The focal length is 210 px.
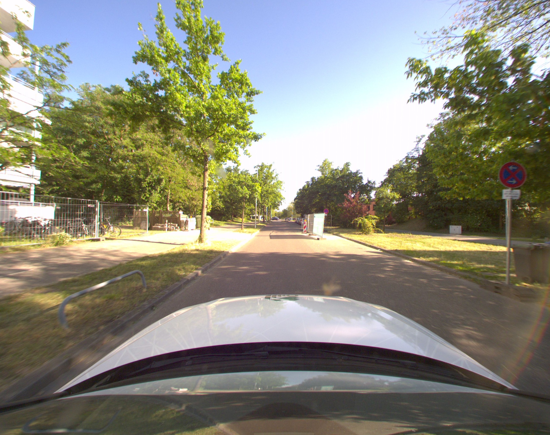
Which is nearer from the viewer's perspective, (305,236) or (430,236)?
(305,236)

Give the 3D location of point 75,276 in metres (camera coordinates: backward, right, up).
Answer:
(-4.87, -4.82, -1.40)

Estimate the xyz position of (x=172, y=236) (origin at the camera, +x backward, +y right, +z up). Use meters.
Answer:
(-13.81, -7.15, -1.35)

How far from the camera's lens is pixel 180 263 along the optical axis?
658cm

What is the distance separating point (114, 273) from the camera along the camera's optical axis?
5089 millimetres

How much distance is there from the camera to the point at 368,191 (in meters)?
35.6

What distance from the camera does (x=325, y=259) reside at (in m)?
7.71

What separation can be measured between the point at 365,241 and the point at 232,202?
38.9m

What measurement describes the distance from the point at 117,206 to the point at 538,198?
27.8m

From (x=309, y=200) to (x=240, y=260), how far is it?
128ft

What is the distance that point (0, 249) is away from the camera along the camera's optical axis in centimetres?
663

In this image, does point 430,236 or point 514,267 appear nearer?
point 514,267

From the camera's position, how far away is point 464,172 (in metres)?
6.91

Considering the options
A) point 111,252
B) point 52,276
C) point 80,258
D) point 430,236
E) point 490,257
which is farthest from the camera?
point 430,236

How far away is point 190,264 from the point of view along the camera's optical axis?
632 centimetres

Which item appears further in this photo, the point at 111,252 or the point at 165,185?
the point at 165,185

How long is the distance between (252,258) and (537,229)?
3194 cm

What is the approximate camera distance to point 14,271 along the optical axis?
15.9ft

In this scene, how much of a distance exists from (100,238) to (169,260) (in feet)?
20.4

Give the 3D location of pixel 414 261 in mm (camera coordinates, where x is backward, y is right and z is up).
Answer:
(-7821, 5139, -1707)

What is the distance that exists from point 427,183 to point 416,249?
2021 centimetres

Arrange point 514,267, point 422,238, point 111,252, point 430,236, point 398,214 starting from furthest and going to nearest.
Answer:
point 398,214 → point 430,236 → point 422,238 → point 111,252 → point 514,267

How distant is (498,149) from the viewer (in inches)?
237
